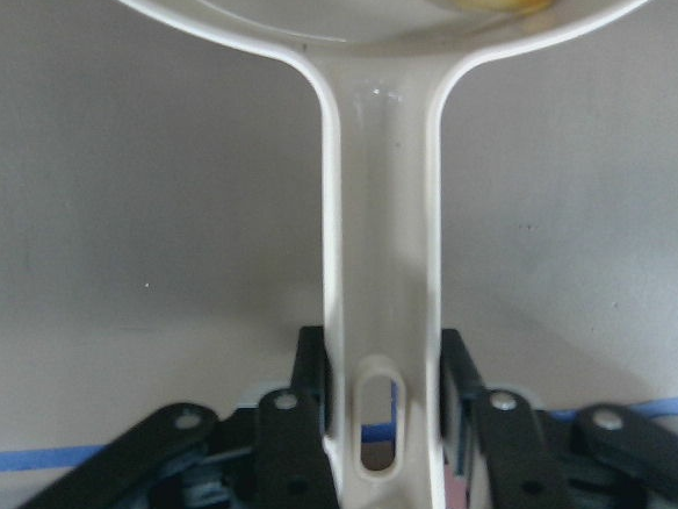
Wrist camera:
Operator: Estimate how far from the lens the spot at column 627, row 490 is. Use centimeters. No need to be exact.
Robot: It's roughly 10 centimeters from the lens.
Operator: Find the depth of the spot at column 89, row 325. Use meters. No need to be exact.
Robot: Approximately 0.22 meters.
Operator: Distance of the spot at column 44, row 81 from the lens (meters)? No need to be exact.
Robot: I'd say 0.20 meters.
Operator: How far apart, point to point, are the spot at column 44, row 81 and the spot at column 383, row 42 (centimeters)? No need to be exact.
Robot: Around 13 centimeters, point to point.
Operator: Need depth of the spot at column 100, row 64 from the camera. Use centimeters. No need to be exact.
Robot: 20 centimeters.
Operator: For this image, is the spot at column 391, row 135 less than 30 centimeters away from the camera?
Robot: Yes
